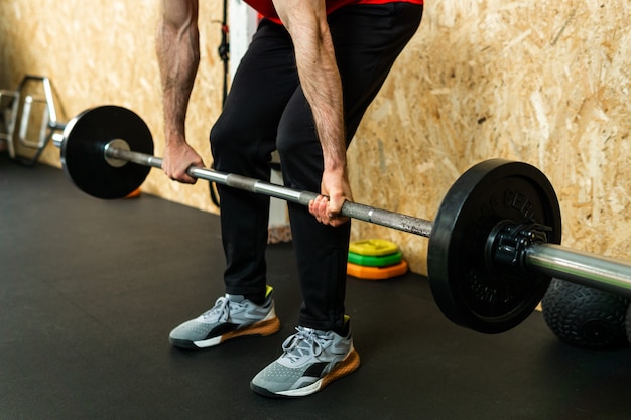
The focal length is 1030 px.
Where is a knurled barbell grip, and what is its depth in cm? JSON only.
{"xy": [283, 191], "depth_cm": 263.7}
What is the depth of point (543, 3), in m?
3.188
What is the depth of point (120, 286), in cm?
354.6
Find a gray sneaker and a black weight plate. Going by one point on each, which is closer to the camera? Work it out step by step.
Gray sneaker: at (228, 322), depth ≈ 302.2 cm
Black weight plate: at (470, 238), depth ≈ 228.6 cm
Compare the depths: 228.6 < 302.2
Closer to the camera: black weight plate
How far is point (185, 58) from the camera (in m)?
2.985
